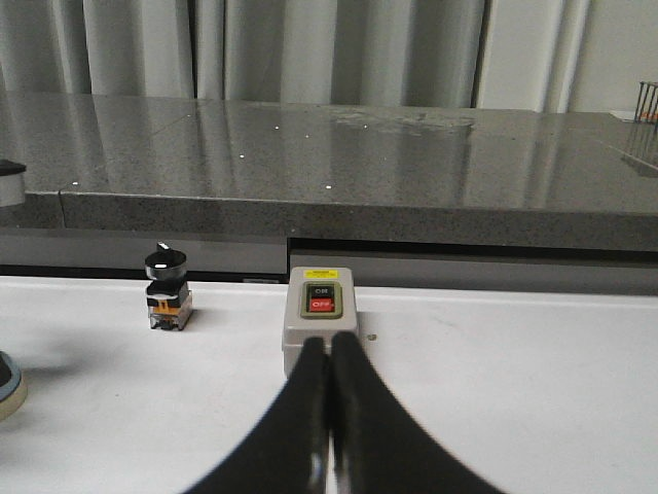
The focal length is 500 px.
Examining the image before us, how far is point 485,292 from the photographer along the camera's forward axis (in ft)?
1.763

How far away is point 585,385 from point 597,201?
20.8 cm

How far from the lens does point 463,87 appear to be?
3.481 ft

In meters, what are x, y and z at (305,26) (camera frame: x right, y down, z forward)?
(-0.040, -0.418, 1.020)

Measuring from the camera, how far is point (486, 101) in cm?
107.0

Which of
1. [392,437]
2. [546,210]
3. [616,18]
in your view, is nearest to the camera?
[392,437]

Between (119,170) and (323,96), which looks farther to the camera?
(323,96)

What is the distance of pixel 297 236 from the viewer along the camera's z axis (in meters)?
0.508

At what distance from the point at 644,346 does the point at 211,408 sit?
382mm

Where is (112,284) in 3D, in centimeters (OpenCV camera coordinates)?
(-22.1, 5.1, 52.9)

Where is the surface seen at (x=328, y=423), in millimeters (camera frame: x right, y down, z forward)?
(0, 31, 84)

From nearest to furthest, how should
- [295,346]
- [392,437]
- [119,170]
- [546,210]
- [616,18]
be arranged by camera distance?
[392,437] < [295,346] < [546,210] < [119,170] < [616,18]

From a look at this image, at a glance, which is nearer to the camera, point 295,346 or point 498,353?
point 295,346

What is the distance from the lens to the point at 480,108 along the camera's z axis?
3.538 ft

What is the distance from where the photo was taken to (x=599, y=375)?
0.420m

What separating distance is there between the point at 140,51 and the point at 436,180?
740 millimetres

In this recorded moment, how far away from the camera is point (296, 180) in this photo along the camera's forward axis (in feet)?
1.840

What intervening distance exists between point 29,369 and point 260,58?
79.9 cm

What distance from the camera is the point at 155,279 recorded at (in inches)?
17.19

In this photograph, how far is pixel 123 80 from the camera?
105.7cm

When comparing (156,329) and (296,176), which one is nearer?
(156,329)

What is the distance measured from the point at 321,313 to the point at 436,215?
0.558ft

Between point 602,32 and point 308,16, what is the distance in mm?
584
